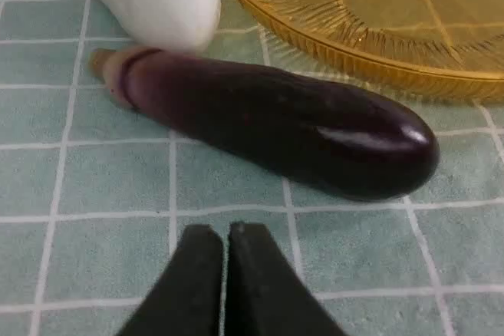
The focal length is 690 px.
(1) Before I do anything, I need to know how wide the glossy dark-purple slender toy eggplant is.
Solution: Best guess: 0.038m.
